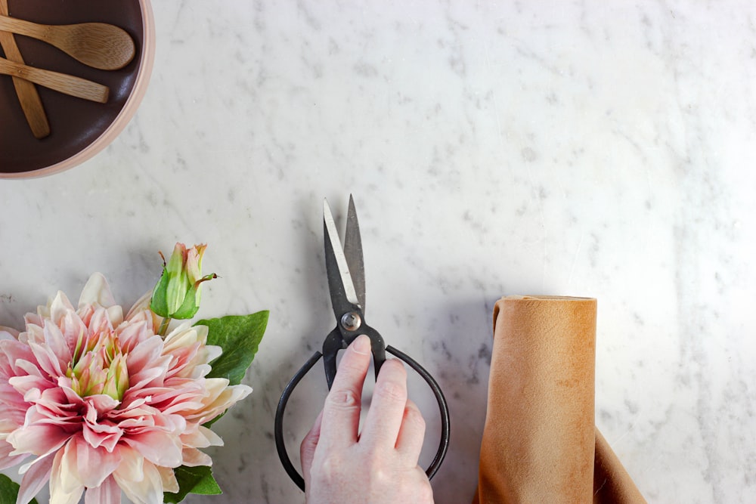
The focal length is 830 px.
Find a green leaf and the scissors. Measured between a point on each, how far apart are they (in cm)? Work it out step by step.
Green leaf: pixel (235, 343), depth: about 49.4 cm
Scissors: pixel (350, 329), depth: about 47.5 cm
Gap across the image: about 7.0 cm
Depth gap = 49.4 - 47.5 = 1.9 cm
Total distance = sqrt(gap across the image^2 + depth gap^2) = sqrt(7.0^2 + 1.9^2) = 7.3 cm
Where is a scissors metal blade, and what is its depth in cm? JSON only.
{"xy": [354, 253], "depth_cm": 49.0}
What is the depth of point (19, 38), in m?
0.488
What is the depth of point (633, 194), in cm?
51.0
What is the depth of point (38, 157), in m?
0.492
